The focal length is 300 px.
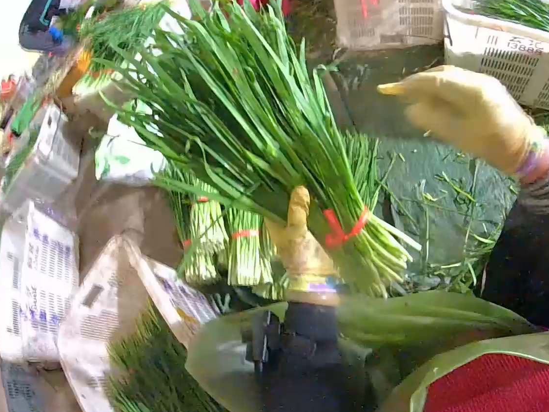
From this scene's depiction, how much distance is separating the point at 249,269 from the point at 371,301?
0.998ft

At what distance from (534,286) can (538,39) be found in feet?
2.154

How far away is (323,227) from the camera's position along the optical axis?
37.4 cm

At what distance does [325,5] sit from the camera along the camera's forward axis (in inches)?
48.33

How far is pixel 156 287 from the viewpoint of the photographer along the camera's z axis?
0.550 m

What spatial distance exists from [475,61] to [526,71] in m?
0.172

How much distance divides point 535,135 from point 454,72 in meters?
0.096

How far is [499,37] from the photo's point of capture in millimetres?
524

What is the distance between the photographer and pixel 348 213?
36.9cm

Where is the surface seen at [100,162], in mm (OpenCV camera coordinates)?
(-661, -149, 981)

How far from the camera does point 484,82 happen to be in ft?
0.631

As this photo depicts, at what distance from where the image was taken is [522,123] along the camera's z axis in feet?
0.608

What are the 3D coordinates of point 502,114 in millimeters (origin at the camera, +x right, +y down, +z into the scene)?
(182, -76, 185)

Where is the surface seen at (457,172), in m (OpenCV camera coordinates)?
(0.521, -0.096, 0.747)

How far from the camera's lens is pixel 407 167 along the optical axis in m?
0.809

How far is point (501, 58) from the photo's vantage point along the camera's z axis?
1.904ft

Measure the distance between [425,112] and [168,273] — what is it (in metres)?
0.668
